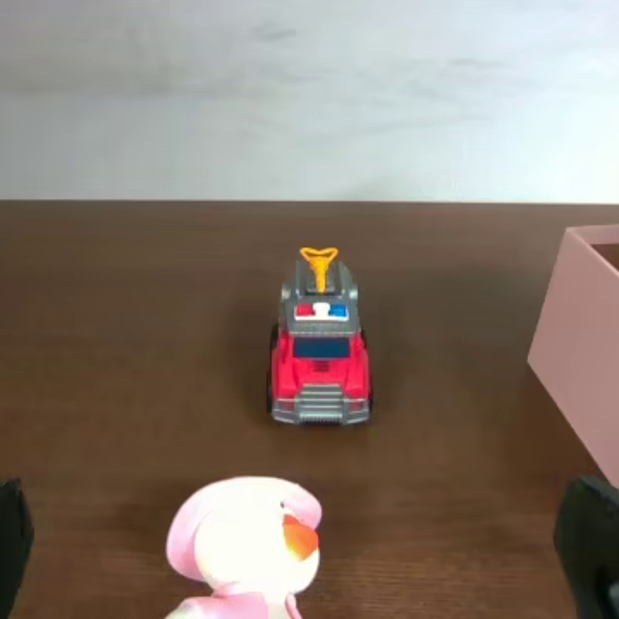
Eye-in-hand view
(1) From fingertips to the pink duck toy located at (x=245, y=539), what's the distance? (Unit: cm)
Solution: 14.9
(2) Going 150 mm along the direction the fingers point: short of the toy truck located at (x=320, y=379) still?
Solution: yes
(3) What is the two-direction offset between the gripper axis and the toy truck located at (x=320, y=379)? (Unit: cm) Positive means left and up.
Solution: (-1.3, -10.6)
